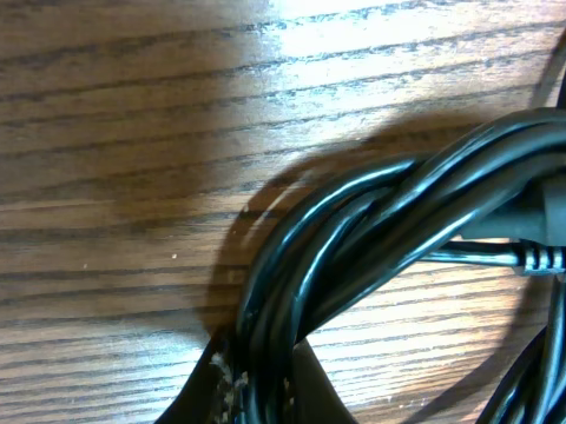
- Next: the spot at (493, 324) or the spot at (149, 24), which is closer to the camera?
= spot at (149, 24)
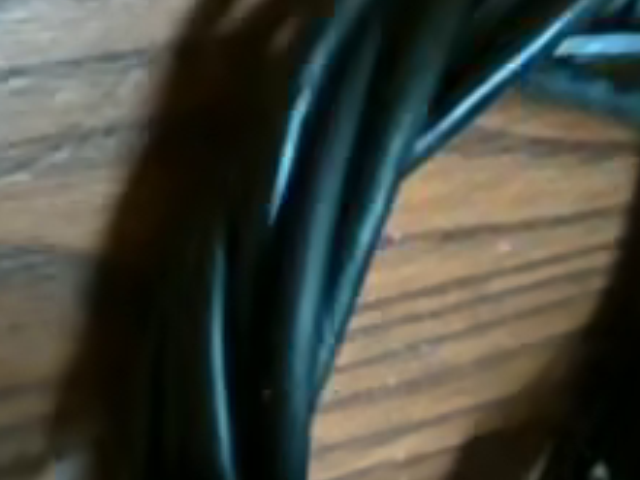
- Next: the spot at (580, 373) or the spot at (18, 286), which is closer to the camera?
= spot at (18, 286)
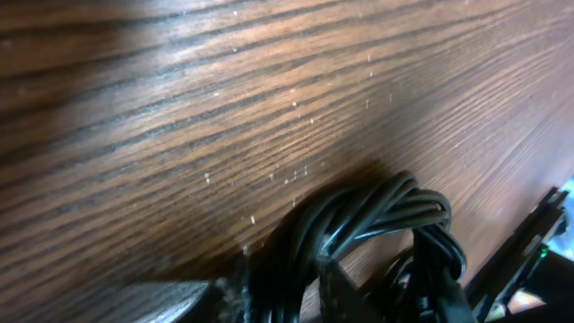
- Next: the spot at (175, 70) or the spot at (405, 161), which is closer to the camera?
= spot at (175, 70)
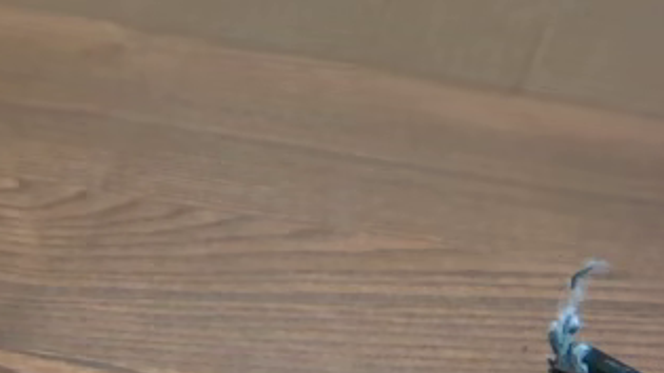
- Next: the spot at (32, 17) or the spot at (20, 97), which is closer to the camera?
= spot at (20, 97)
